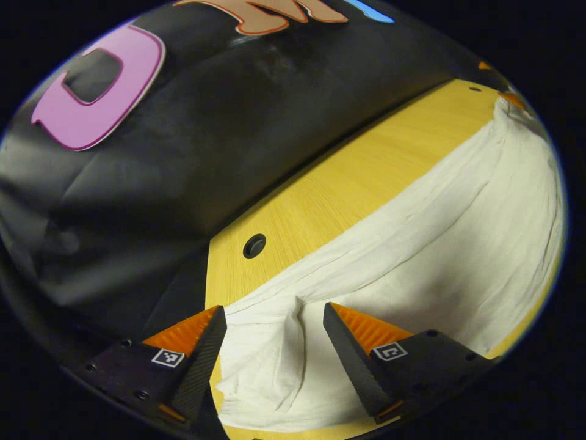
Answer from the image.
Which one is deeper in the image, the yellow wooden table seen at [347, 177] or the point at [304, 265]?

the yellow wooden table seen at [347, 177]

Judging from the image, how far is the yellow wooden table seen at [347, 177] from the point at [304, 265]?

approximately 0.169 metres

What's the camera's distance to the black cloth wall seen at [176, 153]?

approximately 0.292 metres

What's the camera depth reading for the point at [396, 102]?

approximately 0.349 metres

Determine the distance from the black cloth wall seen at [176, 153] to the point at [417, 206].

approximately 0.386 metres

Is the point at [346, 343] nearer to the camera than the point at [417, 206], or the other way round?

the point at [346, 343]

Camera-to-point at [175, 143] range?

approximately 0.281 metres

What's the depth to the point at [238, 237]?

approximately 0.369 metres

